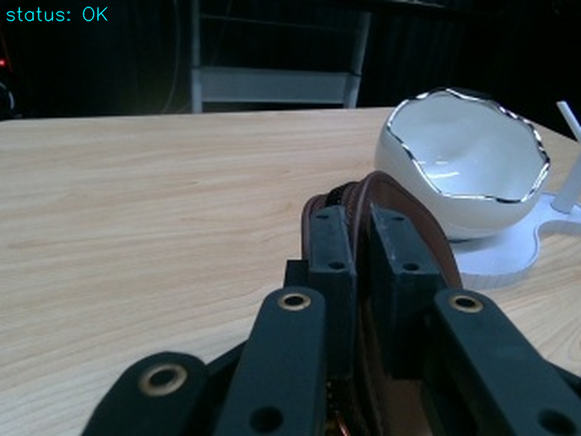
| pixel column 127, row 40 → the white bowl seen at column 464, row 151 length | 1427 millimetres |
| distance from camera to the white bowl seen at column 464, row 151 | 365 millimetres |
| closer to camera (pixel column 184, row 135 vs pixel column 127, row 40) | pixel column 184, row 135 |
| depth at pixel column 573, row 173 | 367 millimetres |
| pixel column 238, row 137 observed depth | 481 millimetres |
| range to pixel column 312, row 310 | 69 millimetres |
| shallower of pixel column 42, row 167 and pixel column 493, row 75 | pixel column 42, row 167 |
